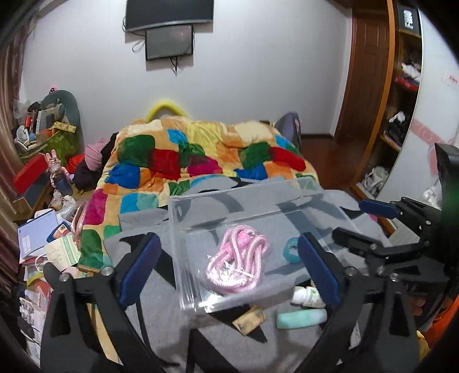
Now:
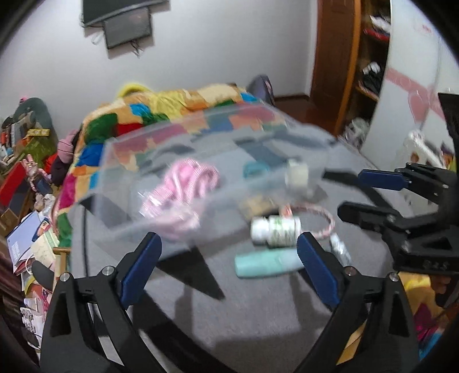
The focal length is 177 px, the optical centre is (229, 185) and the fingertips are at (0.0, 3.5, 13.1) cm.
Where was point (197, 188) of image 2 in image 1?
[253, 256]
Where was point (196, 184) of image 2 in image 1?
[252, 251]
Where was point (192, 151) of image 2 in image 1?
[241, 210]
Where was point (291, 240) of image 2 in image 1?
[320, 304]
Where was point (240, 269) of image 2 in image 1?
[280, 323]
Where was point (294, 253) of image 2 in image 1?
[321, 312]
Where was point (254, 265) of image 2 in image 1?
[291, 320]
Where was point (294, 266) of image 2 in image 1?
[320, 321]
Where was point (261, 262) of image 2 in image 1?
[297, 319]
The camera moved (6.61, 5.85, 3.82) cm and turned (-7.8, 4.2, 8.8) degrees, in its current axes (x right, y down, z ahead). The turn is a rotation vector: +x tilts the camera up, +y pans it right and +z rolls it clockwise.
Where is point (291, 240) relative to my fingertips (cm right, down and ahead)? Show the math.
Match in image 1: (320, 304)
Lens distortion: too large to triangulate
Depth by eye ≈ 15.8 cm
Right of the camera ≈ 6.1 cm
Down from the camera ≈ 5.4 cm
Offset = (right, down, depth) − fingertips = (6.1, 5.4, 15.8) − (0.0, 3.5, 13.1) = (6.1, 1.9, 2.7) cm
Would closing now pinch that exact spot? no
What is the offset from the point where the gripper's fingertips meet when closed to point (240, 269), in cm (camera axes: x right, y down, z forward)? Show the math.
Match in image 1: (280, 323)
Lens distortion: too large to triangulate
Depth by eye ≈ 15.0 cm
Right of the camera ≈ 1.0 cm
Down from the camera ≈ 7.8 cm
Offset = (right, down, depth) − fingertips = (1.0, 7.8, 15.0) − (0.0, 3.5, 13.1) = (1.0, 4.3, 1.9) cm
Would closing now pinch that exact spot? no
